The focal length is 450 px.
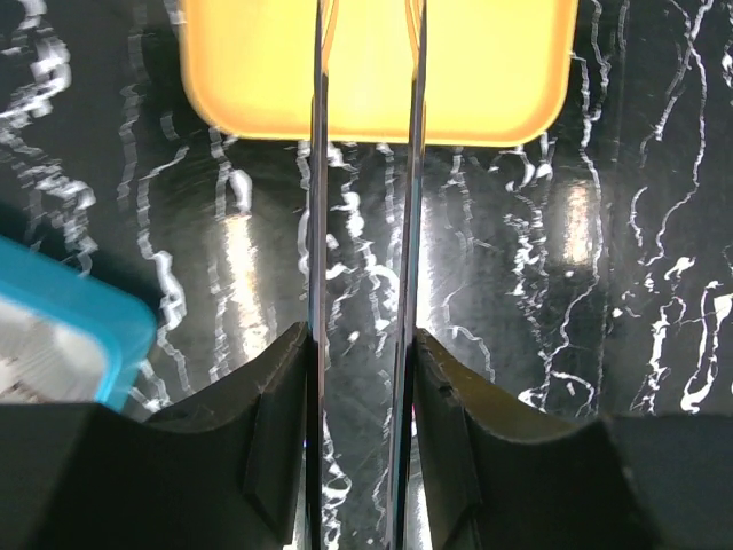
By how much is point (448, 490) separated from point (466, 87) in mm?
250

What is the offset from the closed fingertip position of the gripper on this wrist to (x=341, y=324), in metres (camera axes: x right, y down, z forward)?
(-0.016, 0.012, 0.158)

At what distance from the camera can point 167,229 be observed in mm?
284

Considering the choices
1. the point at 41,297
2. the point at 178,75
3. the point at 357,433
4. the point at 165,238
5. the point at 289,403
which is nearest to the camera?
the point at 289,403

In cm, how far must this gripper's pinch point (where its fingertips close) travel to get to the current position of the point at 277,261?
15.9

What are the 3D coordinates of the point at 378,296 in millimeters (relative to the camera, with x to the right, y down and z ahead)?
(7, 11, 304)

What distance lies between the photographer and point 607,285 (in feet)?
1.025

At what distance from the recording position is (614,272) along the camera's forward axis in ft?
1.017

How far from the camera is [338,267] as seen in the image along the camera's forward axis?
0.297 meters

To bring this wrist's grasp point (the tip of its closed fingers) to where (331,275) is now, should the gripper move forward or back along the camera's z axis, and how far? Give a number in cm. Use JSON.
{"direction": "forward", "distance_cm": 14.9}

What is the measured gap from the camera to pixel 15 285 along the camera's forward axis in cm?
23.7

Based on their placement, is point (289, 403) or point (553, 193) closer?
point (289, 403)

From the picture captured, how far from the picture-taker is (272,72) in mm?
262

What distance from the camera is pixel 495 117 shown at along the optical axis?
0.905 ft

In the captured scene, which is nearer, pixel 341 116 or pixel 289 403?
pixel 289 403

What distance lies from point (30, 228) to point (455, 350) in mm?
290

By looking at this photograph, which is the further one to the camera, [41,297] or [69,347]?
[69,347]

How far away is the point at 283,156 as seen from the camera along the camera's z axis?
0.278 m

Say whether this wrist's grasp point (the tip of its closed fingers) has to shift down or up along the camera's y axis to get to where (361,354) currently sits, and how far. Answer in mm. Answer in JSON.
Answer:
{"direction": "down", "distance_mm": 33}

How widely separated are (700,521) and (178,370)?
32.2 centimetres

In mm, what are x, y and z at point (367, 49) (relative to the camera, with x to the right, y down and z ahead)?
(-1, -136, 263)

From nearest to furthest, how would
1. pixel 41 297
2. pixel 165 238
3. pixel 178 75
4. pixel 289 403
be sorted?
pixel 289 403, pixel 41 297, pixel 178 75, pixel 165 238

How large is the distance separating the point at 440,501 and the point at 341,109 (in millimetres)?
235

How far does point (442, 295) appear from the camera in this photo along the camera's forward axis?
306 mm

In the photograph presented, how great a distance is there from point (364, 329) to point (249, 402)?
9.08 inches

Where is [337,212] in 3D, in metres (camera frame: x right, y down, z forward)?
(-0.020, -0.043, 0.288)

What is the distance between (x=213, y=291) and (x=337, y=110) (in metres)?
0.141
